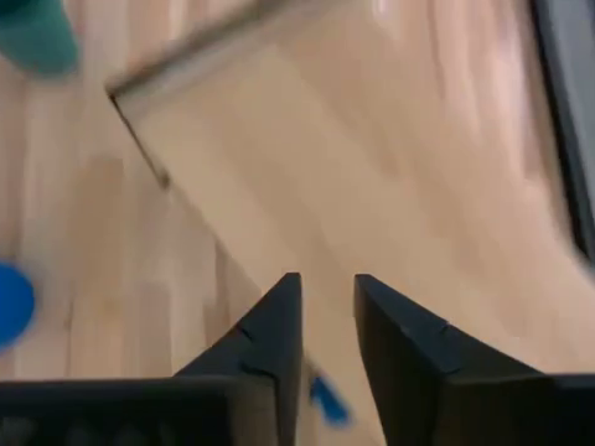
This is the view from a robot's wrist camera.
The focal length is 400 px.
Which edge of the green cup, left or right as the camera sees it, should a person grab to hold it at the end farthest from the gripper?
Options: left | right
left
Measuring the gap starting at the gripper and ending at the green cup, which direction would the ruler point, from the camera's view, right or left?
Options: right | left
left
